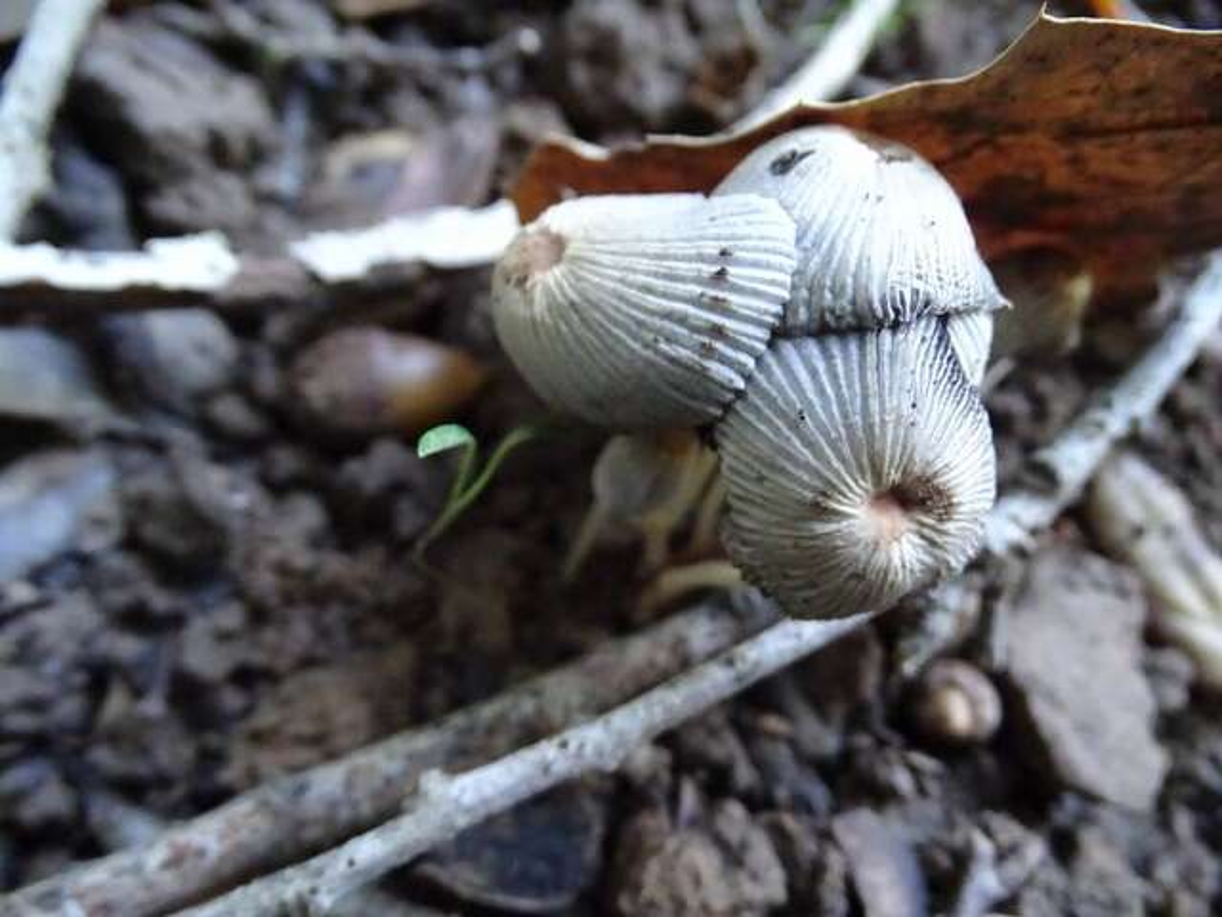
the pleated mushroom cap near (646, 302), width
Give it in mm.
23 millimeters.

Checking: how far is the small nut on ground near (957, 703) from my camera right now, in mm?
160 millimeters.

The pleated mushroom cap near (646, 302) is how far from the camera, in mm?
136 millimeters.

